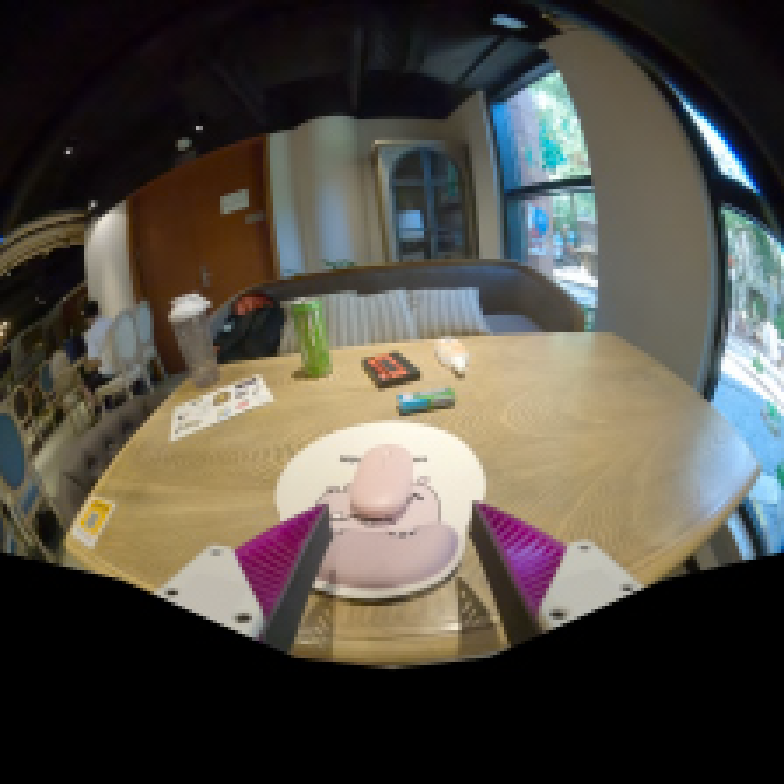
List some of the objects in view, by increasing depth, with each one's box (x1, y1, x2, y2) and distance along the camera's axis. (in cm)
pink wrist rest: [318, 525, 458, 588], 22.9 cm
pink computer mouse: [350, 444, 413, 518], 30.1 cm
white round mouse pad: [276, 420, 486, 598], 33.3 cm
green and blue packet: [396, 388, 455, 416], 43.6 cm
white bottle: [168, 294, 220, 388], 52.3 cm
green can: [290, 298, 332, 378], 53.5 cm
black and red box: [360, 354, 420, 388], 55.0 cm
white sticker sheet: [172, 374, 273, 441], 55.3 cm
white bottle: [434, 336, 469, 378], 57.8 cm
striped pillow: [410, 287, 490, 340], 132.1 cm
black backpack: [214, 298, 284, 364], 135.0 cm
striped pillow: [276, 290, 368, 354], 135.8 cm
striped pillow: [360, 290, 420, 343], 136.9 cm

